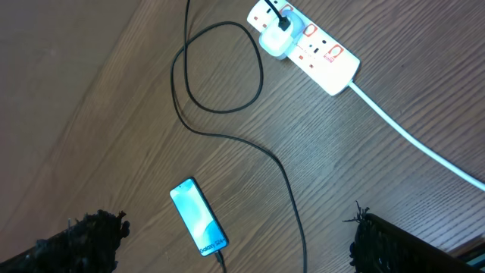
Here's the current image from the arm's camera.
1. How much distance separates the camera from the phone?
The picture puts the phone at a depth of 52.5 centimetres.
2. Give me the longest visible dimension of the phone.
Taking its longest dimension, the phone measures about 15.9 centimetres.
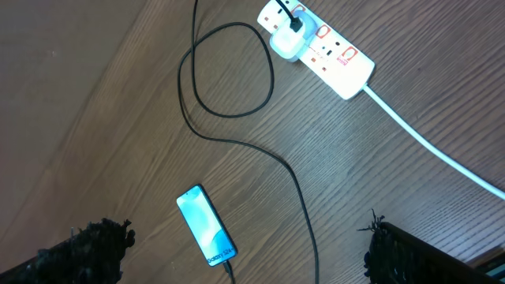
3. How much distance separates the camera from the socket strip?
The picture puts the socket strip at a depth of 37.8 centimetres.
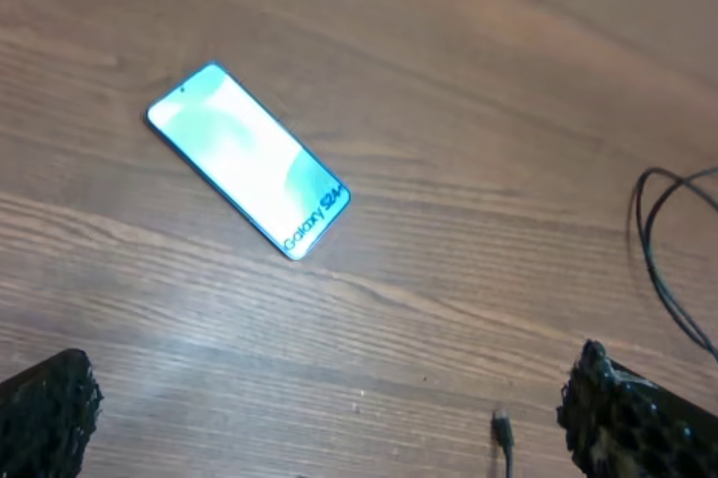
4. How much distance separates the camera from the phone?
The picture puts the phone at a depth of 38.0 centimetres.
